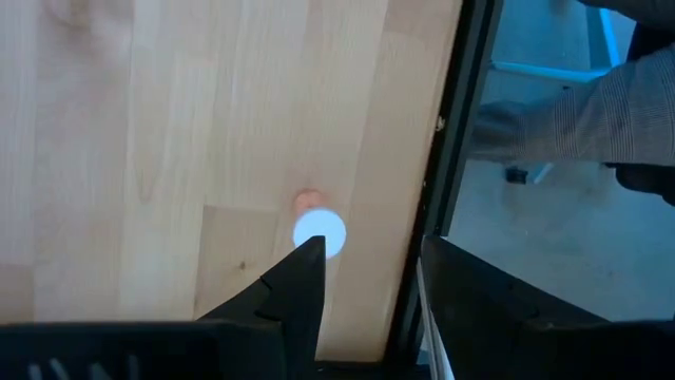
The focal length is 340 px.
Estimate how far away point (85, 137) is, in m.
0.195
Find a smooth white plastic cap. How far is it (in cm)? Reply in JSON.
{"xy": [320, 222], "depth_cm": 16.6}
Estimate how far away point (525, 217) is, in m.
1.151
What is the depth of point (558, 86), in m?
1.066
